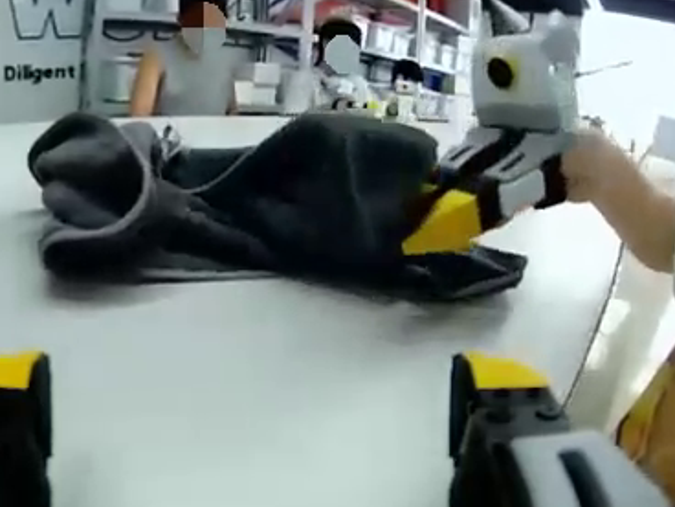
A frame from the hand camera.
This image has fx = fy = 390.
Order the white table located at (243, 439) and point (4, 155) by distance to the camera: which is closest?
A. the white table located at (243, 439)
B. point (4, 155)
A. the white table located at (243, 439)
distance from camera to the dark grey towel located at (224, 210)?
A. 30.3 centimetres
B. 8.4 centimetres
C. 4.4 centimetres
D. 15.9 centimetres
A. 30.3 centimetres
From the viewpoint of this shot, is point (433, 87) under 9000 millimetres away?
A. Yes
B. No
A. Yes
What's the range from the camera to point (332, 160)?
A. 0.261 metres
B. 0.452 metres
A. 0.261 metres
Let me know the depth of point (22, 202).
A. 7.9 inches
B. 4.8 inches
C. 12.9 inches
C. 12.9 inches
